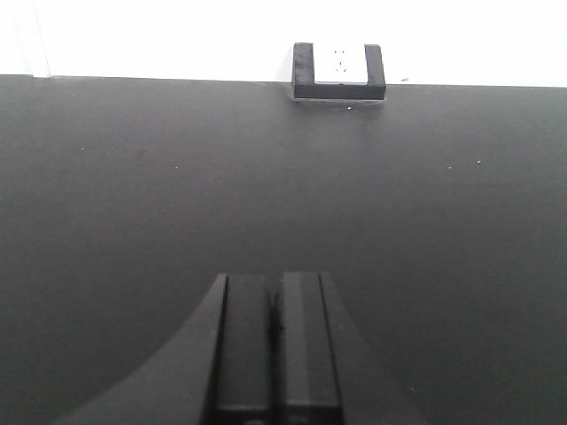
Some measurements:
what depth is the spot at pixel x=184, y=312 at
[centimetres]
About 30.3 cm.
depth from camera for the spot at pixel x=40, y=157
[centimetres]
Its depth is about 50.1 cm.
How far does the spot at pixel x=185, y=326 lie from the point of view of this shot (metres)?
0.094 m.
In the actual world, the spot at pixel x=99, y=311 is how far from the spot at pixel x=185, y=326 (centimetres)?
Roughly 23.5 cm in a straight line.
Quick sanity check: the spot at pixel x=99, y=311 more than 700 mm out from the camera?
No
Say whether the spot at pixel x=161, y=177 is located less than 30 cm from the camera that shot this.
No
